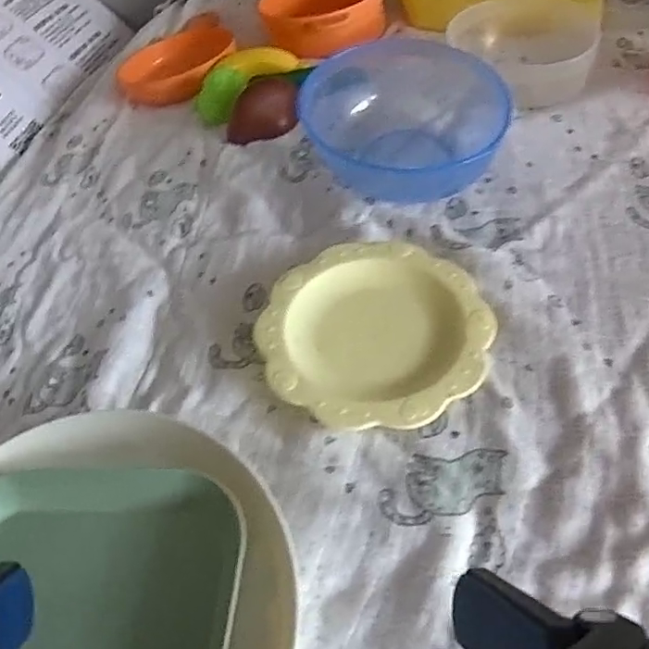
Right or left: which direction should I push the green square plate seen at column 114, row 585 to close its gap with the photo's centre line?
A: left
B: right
B
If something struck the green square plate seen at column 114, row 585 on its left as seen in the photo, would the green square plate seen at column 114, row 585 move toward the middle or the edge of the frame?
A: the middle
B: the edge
A
